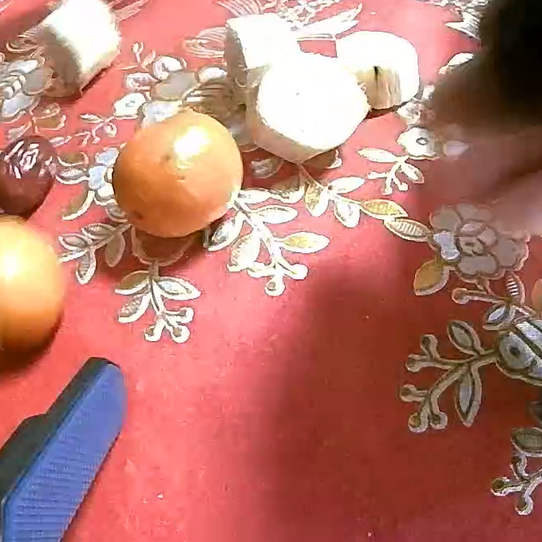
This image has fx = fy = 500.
gripper aperture needed for the small orange at <177, 173>? Use cm. Tell me briefly. Just about 3.4 centimeters.
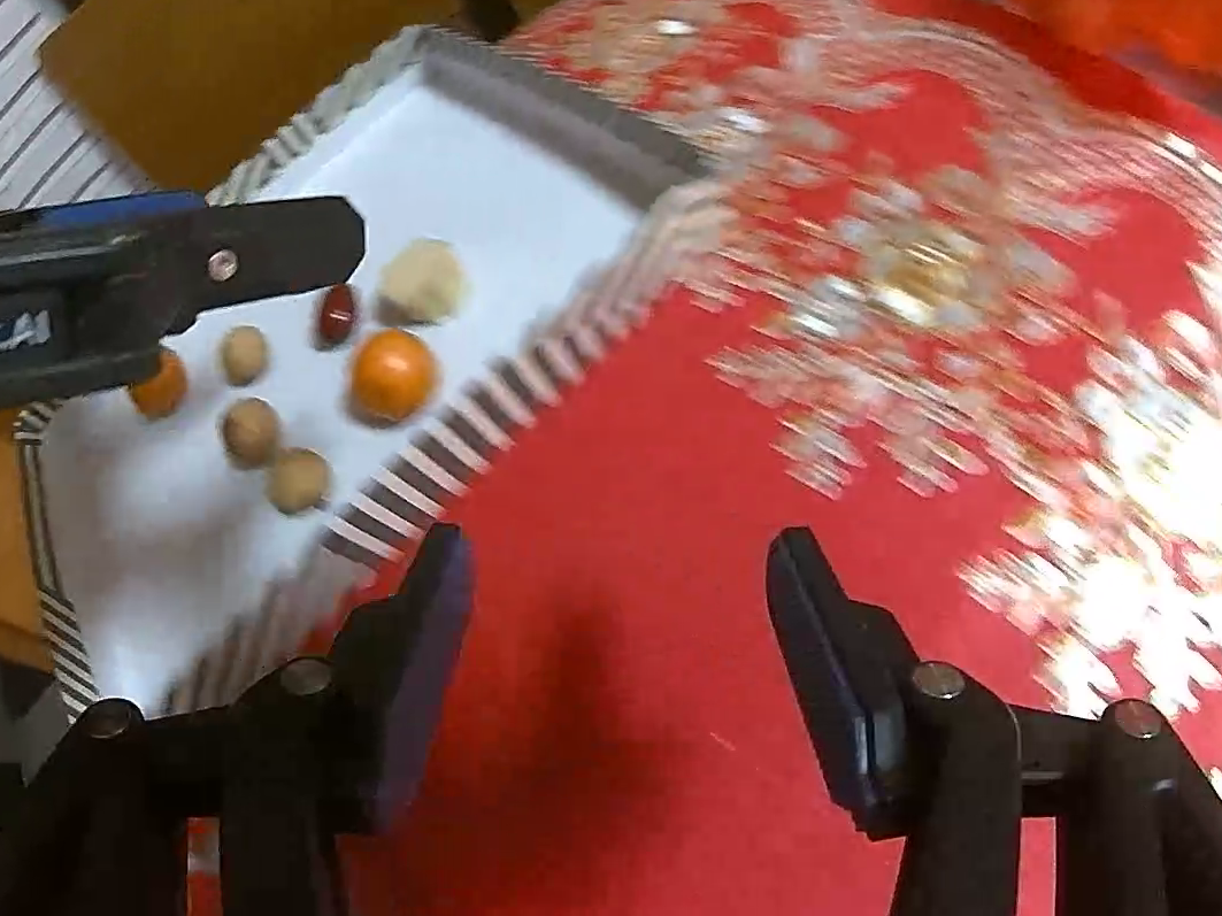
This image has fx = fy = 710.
gripper aperture needed for the pale peeled fruit chunk at <427, 283>? Use cm. Tell me briefly. Just about 3.2 centimeters.
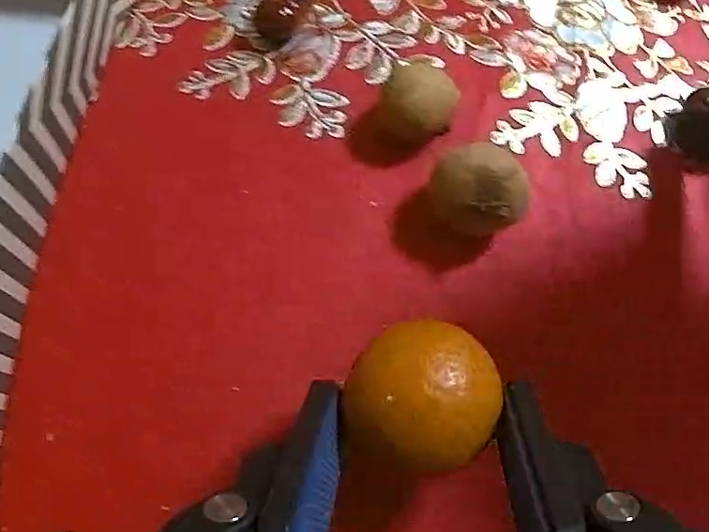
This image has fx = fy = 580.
gripper aperture needed for the orange at <423, 396>? Use cm. Tell me briefly. Just about 3.0 centimeters.
